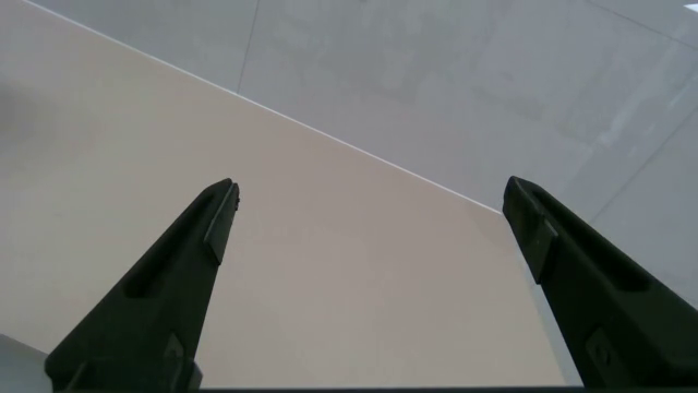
With the spot at x=5, y=111 set to zero depth, the spot at x=20, y=43 sits at 11 cm.
Going straight from the spot at x=37, y=213 to the spot at x=376, y=42 covers 56 cm.
When the spot at x=297, y=107 and the spot at x=14, y=129 are compared by camera distance, the farther is the spot at x=297, y=107.
